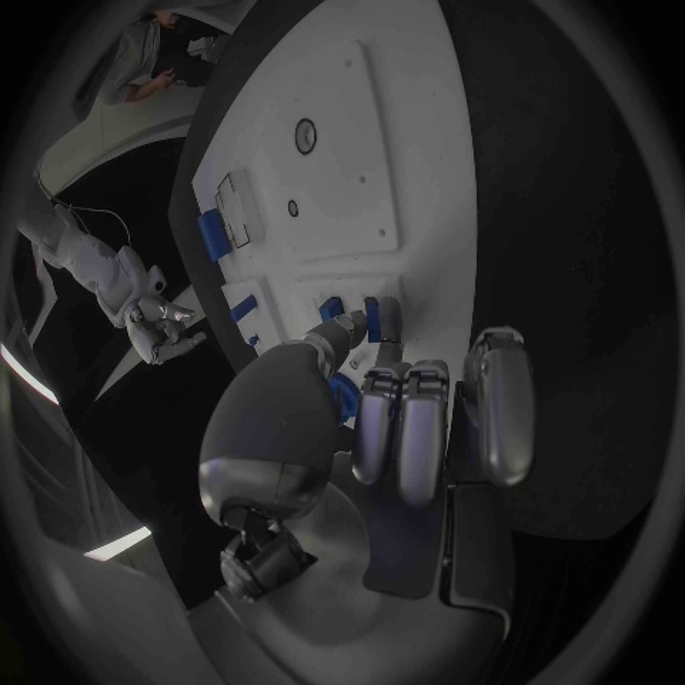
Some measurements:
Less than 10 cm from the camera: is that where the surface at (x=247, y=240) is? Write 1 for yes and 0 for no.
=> 0
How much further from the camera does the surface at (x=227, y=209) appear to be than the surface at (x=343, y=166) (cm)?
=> 7.8 cm
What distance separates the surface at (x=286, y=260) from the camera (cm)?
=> 19.7 cm
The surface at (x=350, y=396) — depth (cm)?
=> 23.3 cm
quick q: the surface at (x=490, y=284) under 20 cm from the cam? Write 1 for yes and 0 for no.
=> 1
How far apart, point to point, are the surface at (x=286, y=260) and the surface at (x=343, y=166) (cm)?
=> 11.2 cm
